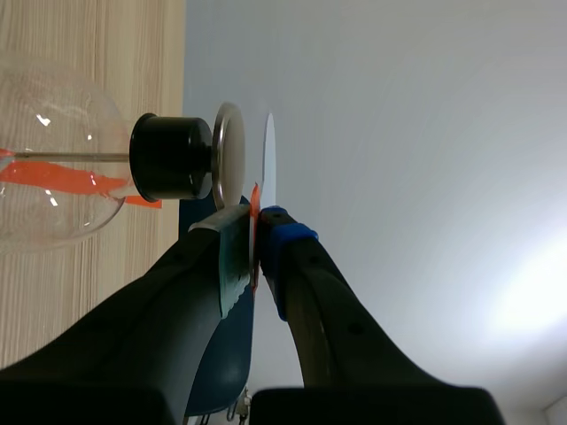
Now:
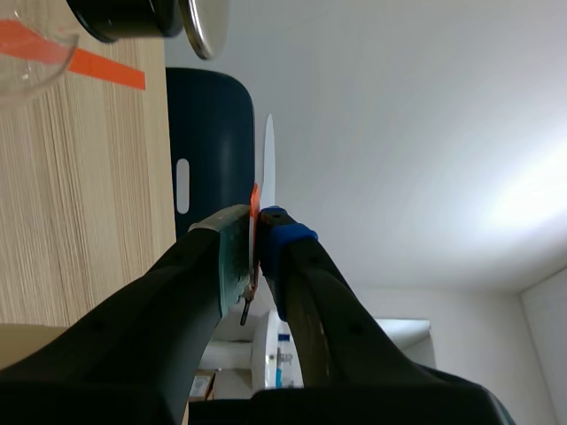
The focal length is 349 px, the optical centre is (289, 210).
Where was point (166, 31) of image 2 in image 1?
[197, 194]
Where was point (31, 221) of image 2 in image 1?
[49, 333]
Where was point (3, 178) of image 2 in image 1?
[35, 293]
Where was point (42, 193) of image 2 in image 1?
[63, 305]
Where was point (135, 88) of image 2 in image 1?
[153, 207]
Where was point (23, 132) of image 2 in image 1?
[58, 251]
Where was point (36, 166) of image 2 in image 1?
[63, 281]
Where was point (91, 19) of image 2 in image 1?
[149, 191]
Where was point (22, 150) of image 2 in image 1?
[55, 267]
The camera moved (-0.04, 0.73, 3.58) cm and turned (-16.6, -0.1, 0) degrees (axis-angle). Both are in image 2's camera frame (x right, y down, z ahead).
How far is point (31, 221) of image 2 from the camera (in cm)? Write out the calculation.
In image 1: (49, 333)
Lens distortion: small
With the camera's turn undone = (49, 333) rotated by (16.6, 0.1, 0) degrees = (63, 227)
Parallax in x = 63 - 31 = 32 px
Pixels from centre = 63 - 289 = -226 px
Depth = (focal length · move right - pixels from centre · move ahead) / parallax = (349 · (-0.04) - (-226) · 3.58) / 32 = (-13.96 - (-809.08)) / 32 = 795.12 / 32 = 24.8 cm
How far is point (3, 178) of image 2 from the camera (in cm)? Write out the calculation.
In image 1: (35, 293)
Lens distortion: too large to triangulate
Depth ≈ 21.8 cm
